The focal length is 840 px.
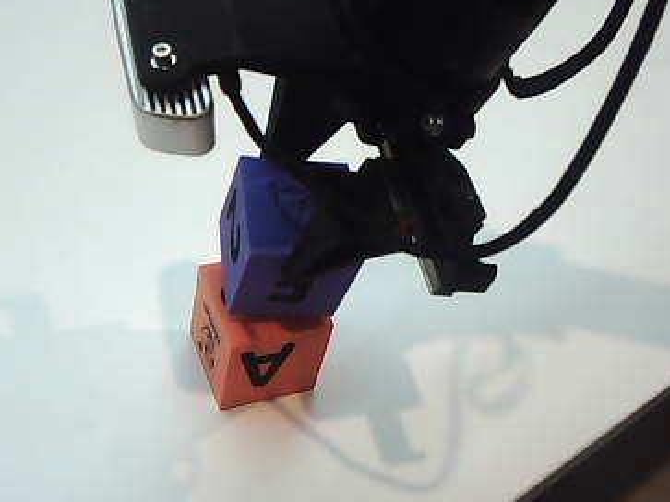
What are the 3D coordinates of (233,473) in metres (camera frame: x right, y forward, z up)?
(-0.046, 0.383, -0.101)

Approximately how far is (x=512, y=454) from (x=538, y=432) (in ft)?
0.073

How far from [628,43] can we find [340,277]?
0.535 metres

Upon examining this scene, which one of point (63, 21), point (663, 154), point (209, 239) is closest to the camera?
point (209, 239)

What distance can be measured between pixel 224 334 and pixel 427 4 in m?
0.183

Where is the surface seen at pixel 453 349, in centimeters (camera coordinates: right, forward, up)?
(6.5, 46.5, -5.5)

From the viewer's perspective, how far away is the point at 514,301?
0.501 meters

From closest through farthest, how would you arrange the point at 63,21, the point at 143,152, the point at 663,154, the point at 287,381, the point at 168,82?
the point at 168,82 < the point at 287,381 < the point at 143,152 < the point at 63,21 < the point at 663,154

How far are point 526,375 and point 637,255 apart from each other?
15.0 centimetres

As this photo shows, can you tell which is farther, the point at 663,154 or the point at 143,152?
the point at 663,154

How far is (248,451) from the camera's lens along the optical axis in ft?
1.288

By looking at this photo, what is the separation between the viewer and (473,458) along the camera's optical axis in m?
0.416

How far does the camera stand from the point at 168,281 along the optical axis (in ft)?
1.490

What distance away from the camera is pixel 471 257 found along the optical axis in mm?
277

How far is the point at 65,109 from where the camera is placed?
0.537 metres

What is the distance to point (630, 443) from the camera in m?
1.259

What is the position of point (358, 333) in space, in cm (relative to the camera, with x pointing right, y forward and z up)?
(1.3, 45.7, -4.5)

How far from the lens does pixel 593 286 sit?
52.6 cm

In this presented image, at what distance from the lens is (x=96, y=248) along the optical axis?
1.509 ft

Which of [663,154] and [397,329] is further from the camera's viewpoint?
[663,154]

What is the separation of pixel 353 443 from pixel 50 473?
0.139 m

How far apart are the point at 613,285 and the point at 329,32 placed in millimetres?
323

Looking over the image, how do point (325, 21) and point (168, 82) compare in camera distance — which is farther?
point (325, 21)
